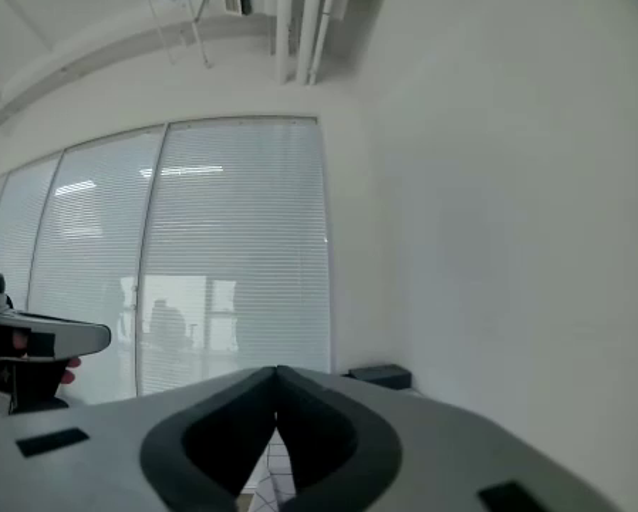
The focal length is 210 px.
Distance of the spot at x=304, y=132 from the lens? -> About 1323 mm
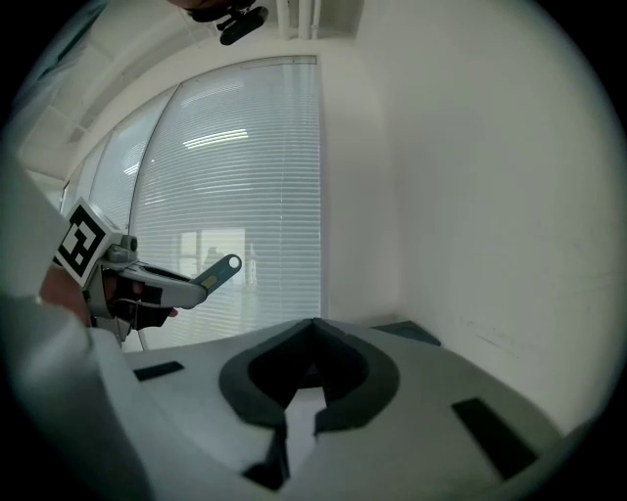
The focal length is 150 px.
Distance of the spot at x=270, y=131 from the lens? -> About 540 mm
